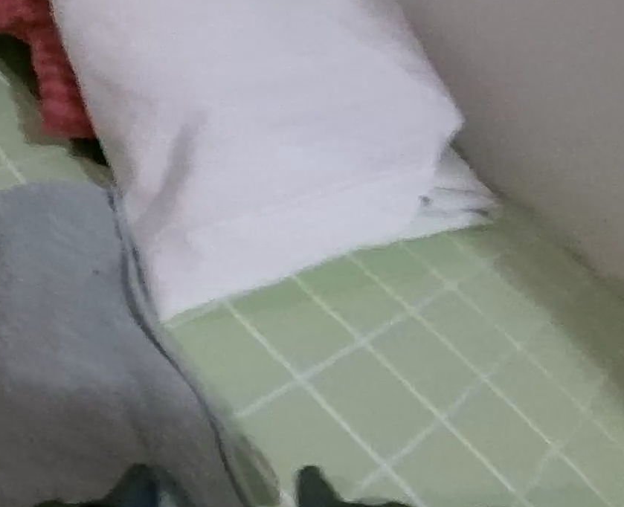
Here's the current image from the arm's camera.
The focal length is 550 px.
Prompt: Which is closer to the camera if you compare the surface at <34, 317> and the red knit at <40, 47>?
1. the red knit at <40, 47>
2. the surface at <34, 317>
Response: 2. the surface at <34, 317>

Prompt: please estimate depth for the surface at <262, 108>
1. 13.7 centimetres
2. 24.9 centimetres
3. 45.0 centimetres
Response: 2. 24.9 centimetres

Prompt: In this photo, does the surface at <581, 454> lie less than 37 centimetres from the point the shot was taken from?
1. No
2. Yes
Response: 2. Yes

Prompt: camera to the surface at <381, 239> distance pls
1. 25.6 centimetres
2. 50.8 centimetres
3. 12.9 centimetres
Response: 1. 25.6 centimetres

Prompt: is the surface at <430, 239> nearer to camera compared to the surface at <253, 401>
1. No
2. Yes
Response: 1. No

